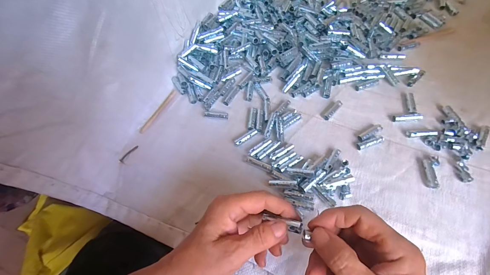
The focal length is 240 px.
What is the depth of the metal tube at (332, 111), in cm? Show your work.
Endpoints: (340, 101), (324, 119)
True size ≈ 3.9 cm
Size in the image = √((340 − 324)² + (119 − 101)²) = 24 px
Distance from the camera = focal length × true size ÷ size in the image = 240 × 3.9 ÷ 24 = 39.0 cm
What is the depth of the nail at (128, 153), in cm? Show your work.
Endpoints: (136, 145), (121, 162)
True size ≈ 3.6 cm
Size in the image = √((136 − 121)² + (162 − 145)²) = 23 px
Distance from the camera = focal length × true size ÷ size in the image = 240 × 3.6 ÷ 23 = 37.6 cm
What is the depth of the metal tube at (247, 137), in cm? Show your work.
Endpoints: (234, 144), (256, 129)
True size ≈ 4.1 cm
Size in the image = √((256 − 234)² + (144 − 129)²) = 27 px
Distance from the camera = focal length × true size ÷ size in the image = 240 × 4.1 ÷ 27 = 36.4 cm
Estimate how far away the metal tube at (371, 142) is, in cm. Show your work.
Endpoints: (356, 147), (383, 137)
True size ≈ 4.3 cm
Size in the image = √((383 − 356)² + (147 − 137)²) = 29 px
Distance from the camera = focal length × true size ÷ size in the image = 240 × 4.3 ÷ 29 = 35.6 cm
